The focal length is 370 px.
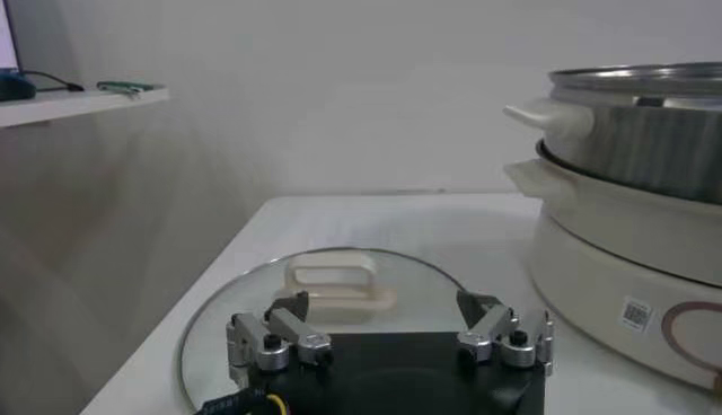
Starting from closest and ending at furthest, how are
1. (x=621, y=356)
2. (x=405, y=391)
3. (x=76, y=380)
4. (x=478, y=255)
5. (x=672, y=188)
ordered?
(x=405, y=391), (x=672, y=188), (x=621, y=356), (x=478, y=255), (x=76, y=380)

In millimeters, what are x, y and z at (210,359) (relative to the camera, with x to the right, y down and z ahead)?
(-137, 131, 326)

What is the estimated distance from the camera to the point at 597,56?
592 millimetres

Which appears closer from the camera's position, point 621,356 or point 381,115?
point 621,356

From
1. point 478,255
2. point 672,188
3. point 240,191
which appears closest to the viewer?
point 672,188

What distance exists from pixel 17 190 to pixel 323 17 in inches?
28.74

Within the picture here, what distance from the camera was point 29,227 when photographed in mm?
800

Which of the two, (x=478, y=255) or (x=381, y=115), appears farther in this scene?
(x=381, y=115)

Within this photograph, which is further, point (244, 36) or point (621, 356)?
point (244, 36)

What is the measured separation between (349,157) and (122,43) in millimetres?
442

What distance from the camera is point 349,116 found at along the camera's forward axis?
661 millimetres

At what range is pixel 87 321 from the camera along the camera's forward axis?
89.4cm

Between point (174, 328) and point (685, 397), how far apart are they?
0.44m

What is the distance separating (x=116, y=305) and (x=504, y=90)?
0.96 meters

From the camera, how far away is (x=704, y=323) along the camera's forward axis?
0.25m

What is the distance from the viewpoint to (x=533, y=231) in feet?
1.75

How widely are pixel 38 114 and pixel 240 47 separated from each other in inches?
13.36

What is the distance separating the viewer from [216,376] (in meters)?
0.31

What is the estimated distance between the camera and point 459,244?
507 mm

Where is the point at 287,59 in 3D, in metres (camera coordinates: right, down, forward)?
(-0.133, -0.259, 0.632)

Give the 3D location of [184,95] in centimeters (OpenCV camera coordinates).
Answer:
(-32.7, -21.0, 66.9)

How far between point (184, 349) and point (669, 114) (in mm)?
416

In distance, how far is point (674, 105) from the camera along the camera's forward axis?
0.23 meters
